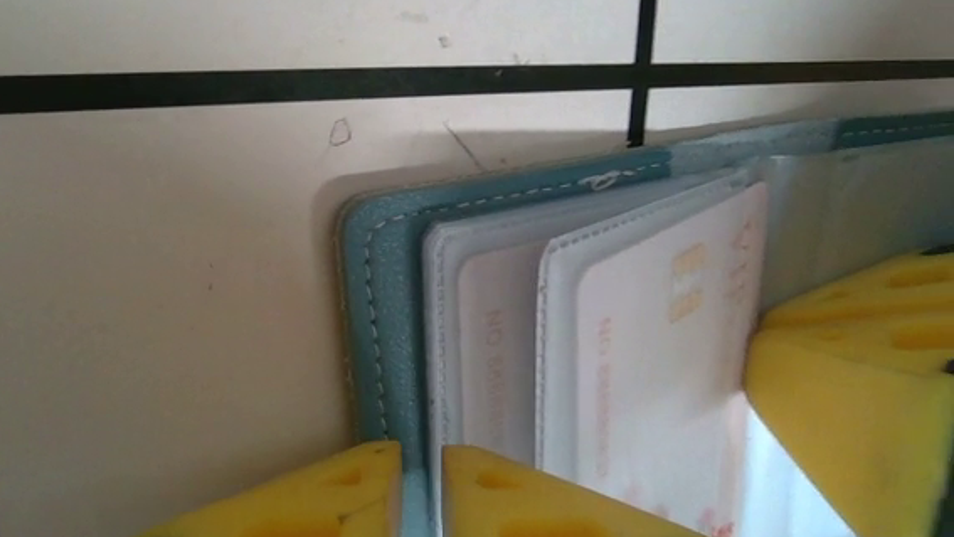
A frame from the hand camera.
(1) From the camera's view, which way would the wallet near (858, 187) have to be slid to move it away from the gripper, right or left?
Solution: right
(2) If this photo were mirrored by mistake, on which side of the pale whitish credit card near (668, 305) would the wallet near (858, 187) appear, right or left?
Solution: left
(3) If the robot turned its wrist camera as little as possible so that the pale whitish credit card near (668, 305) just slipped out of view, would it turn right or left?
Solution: left
